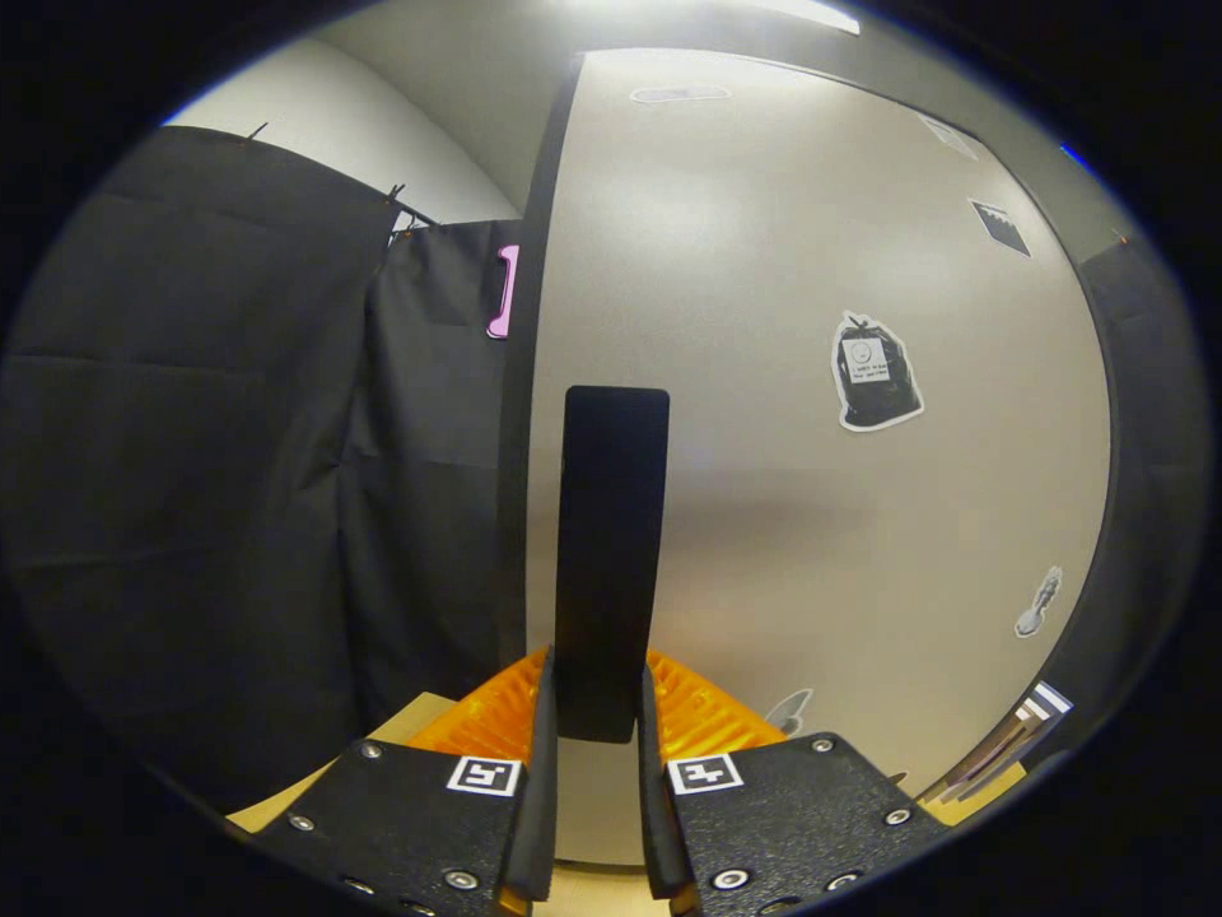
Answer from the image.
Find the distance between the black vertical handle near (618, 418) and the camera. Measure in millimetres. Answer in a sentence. That's 110 mm.
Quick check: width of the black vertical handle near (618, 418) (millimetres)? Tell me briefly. Best guess: 27 mm.
